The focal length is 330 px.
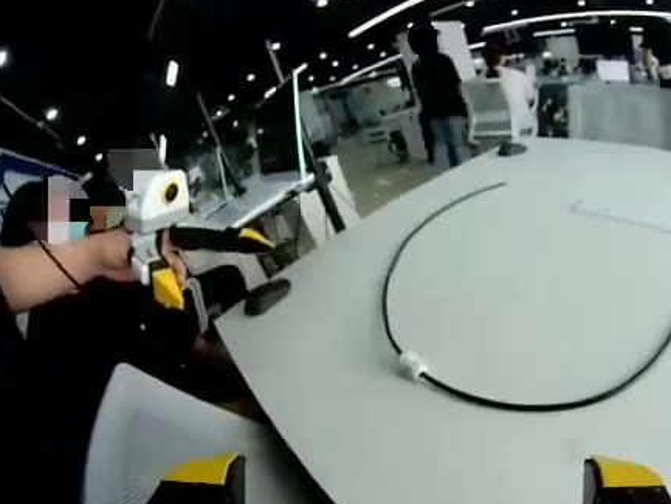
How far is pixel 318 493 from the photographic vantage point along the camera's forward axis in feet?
0.812

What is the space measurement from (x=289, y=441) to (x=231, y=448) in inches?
3.28

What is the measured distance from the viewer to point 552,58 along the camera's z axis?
263.5cm

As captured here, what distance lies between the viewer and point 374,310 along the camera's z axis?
0.444 meters

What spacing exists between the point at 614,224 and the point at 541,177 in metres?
0.292

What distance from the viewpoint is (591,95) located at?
0.795 meters

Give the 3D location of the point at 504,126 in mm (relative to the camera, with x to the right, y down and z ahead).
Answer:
(1353, -1125, 2380)

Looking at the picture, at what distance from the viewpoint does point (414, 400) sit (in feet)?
0.935

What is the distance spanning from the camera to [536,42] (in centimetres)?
260.3

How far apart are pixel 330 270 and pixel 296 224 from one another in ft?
5.678

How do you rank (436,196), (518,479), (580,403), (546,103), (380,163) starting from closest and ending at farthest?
1. (518,479)
2. (580,403)
3. (436,196)
4. (546,103)
5. (380,163)

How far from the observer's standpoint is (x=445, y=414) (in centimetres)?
25.5

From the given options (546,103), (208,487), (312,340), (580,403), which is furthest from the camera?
(546,103)

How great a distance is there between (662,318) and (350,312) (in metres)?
0.408

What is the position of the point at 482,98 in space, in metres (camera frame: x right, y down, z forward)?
(1.195, -1.403, 2.455)

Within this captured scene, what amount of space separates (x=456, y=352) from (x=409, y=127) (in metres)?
4.425

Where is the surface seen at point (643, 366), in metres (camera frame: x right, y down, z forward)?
(0.276, 0.095, 0.185)

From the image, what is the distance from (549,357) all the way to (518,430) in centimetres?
8.8

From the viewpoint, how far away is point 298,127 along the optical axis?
2.172 feet

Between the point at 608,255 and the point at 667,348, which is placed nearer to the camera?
the point at 667,348

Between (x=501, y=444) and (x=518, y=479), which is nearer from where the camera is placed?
(x=518, y=479)

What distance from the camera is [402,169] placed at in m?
4.282
